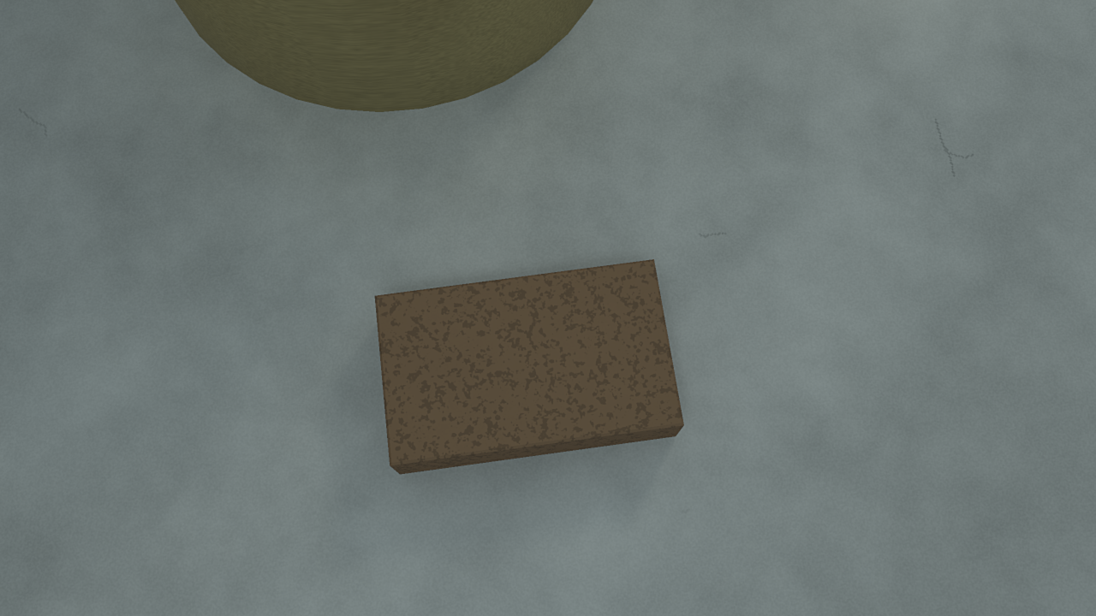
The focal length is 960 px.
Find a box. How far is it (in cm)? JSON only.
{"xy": [526, 367], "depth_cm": 32.3}
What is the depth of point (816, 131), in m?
0.38
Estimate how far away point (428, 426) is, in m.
0.32
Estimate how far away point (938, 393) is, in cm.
34.4
